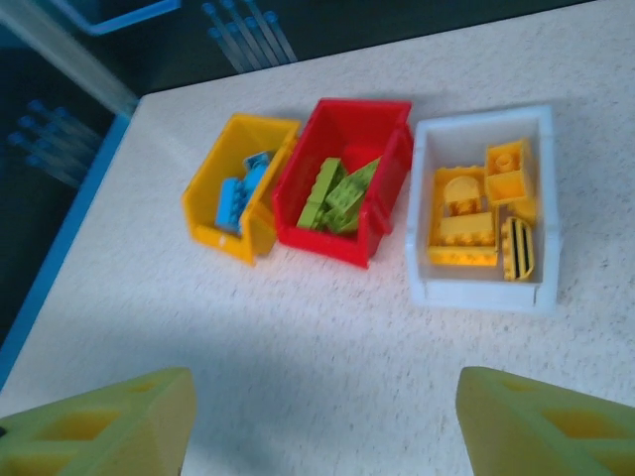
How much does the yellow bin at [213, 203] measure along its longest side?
~18.3 cm
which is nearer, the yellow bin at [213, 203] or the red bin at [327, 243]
the red bin
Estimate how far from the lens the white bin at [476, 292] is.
~34.1 cm
